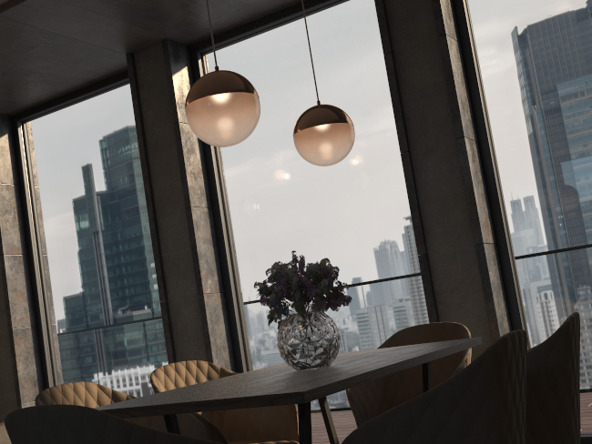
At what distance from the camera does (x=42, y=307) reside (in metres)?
6.52

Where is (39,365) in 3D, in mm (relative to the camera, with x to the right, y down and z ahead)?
(-2106, 1179, 6450)

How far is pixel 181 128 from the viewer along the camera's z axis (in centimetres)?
554

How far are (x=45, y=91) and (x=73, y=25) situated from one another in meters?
1.31

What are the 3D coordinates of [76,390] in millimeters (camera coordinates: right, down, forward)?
(-800, 615, 2864)

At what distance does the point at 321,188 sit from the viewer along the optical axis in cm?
531

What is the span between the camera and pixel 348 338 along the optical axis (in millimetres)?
5181

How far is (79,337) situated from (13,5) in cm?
274

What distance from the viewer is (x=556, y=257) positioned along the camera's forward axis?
15.0ft

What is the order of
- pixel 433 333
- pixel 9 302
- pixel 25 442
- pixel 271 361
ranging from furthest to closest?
pixel 9 302 > pixel 271 361 > pixel 433 333 > pixel 25 442

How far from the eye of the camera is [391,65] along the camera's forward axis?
478 cm

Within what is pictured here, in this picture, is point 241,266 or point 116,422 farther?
point 241,266

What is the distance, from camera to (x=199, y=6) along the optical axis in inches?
203

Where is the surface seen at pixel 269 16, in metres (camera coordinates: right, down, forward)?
(-0.19, -1.39, 5.50)

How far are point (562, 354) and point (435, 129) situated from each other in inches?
93.8

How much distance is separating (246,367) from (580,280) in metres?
2.27

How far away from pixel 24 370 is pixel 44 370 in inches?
7.5

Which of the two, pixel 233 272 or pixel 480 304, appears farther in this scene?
pixel 233 272

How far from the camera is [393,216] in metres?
5.06

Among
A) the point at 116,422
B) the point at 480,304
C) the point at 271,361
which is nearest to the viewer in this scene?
the point at 116,422

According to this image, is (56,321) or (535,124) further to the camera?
(56,321)

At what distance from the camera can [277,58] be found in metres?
5.50

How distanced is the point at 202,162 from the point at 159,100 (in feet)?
1.73
